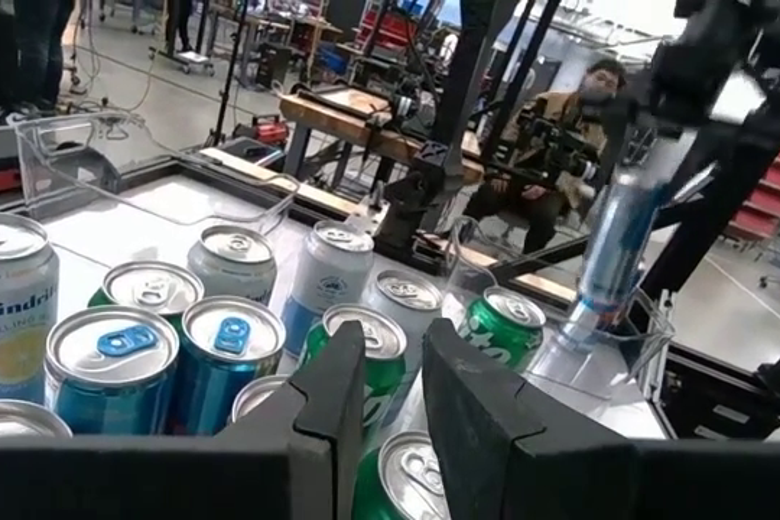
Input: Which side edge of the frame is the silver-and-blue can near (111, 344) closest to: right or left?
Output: left
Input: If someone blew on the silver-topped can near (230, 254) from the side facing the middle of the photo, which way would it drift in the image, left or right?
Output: left
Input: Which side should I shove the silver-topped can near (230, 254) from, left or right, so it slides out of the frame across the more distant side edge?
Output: left
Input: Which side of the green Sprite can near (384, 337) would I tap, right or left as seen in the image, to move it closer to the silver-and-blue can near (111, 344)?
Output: right
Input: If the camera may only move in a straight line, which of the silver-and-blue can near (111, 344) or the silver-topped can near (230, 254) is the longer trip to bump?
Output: the silver-topped can
